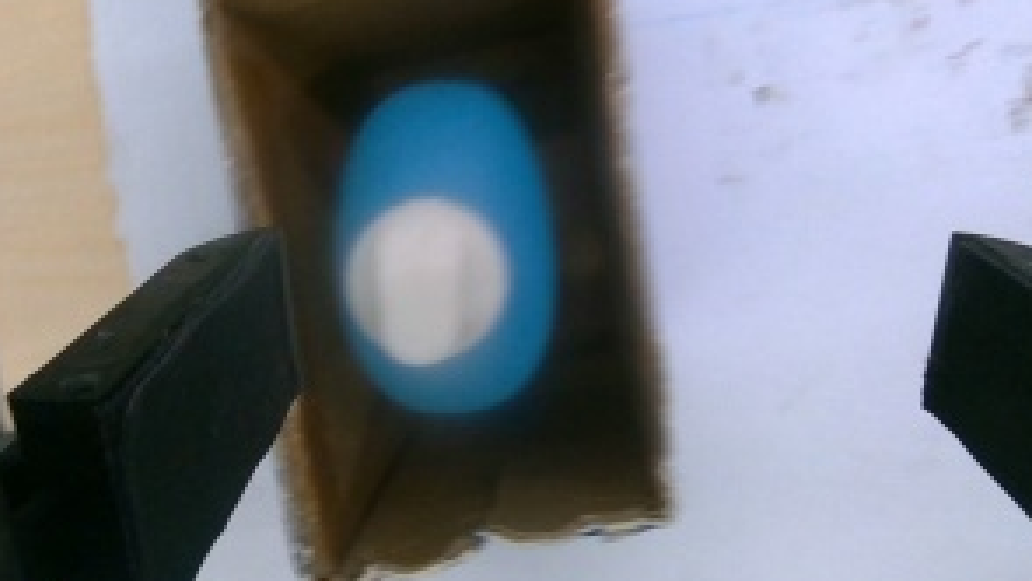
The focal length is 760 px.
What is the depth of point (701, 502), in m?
0.349
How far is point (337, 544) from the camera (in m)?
0.195
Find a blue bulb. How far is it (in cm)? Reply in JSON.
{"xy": [446, 267], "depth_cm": 15.8}
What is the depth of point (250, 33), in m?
0.197
